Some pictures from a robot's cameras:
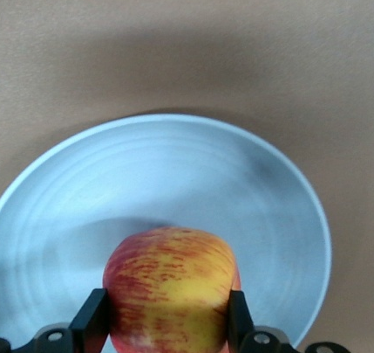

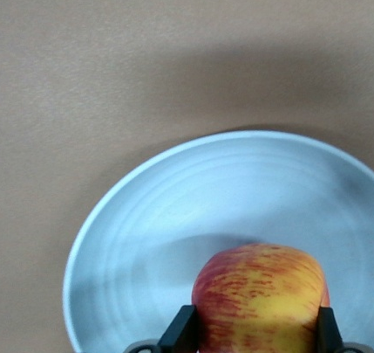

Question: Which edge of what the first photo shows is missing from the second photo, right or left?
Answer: right

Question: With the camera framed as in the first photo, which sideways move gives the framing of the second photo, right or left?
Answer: left

